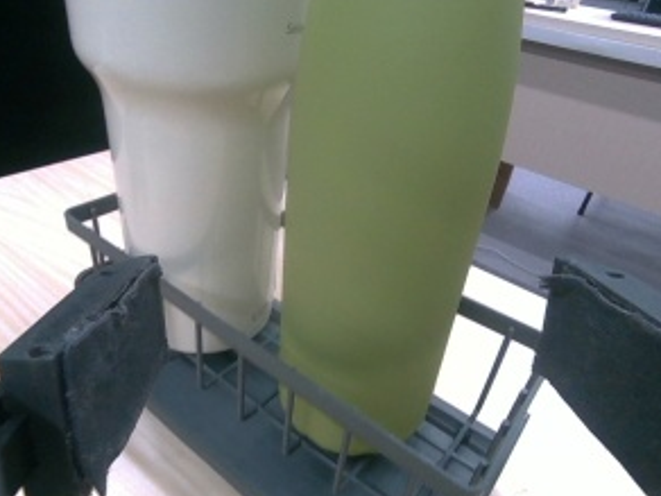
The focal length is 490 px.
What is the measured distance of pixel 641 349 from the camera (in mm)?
76

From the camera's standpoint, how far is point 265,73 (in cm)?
17.9

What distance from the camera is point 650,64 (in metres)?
1.244

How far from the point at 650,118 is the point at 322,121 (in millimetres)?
1462

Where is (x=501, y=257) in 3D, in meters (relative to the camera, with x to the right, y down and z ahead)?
(0.586, 0.031, 1.723)

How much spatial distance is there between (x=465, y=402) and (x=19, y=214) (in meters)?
0.398

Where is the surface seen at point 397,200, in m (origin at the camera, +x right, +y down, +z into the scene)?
(0.019, -0.014, 0.144)

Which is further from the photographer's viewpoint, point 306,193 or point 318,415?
point 318,415

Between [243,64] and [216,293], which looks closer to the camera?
[243,64]

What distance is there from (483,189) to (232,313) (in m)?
0.139

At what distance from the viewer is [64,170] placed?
0.497m

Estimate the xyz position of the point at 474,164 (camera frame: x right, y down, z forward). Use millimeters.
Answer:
(41, -24, 144)

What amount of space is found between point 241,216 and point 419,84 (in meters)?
0.110

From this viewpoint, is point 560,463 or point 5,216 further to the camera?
point 5,216

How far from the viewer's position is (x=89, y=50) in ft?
0.571

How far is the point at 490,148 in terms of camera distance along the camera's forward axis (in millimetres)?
146

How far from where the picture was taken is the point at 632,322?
0.255 feet

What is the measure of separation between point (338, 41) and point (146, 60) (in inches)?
2.95

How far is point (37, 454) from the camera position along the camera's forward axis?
6.4 centimetres

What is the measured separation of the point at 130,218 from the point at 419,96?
0.480ft

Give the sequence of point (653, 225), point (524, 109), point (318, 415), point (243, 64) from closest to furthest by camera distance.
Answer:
1. point (243, 64)
2. point (318, 415)
3. point (524, 109)
4. point (653, 225)

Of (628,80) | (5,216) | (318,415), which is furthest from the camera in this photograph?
(628,80)

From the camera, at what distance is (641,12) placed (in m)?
1.548
